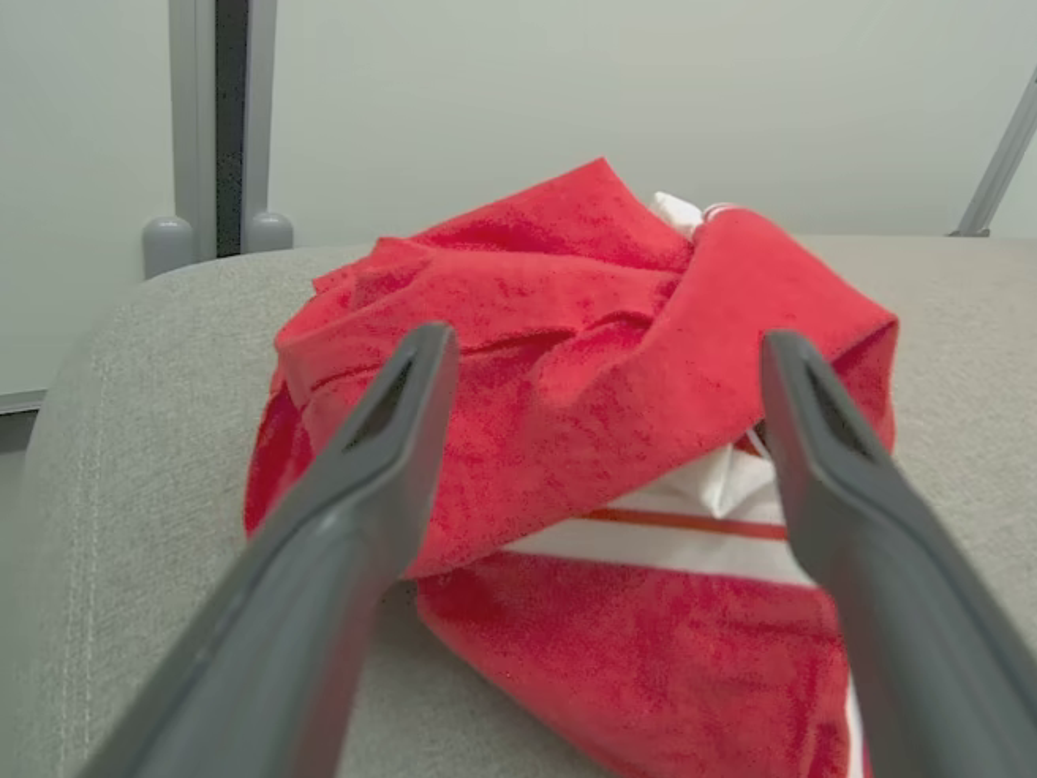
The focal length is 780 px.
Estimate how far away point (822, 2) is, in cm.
87.0
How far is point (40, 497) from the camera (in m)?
0.294
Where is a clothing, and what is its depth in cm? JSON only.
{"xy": [557, 268], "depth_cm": 18.6}
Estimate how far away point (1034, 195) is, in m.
1.127
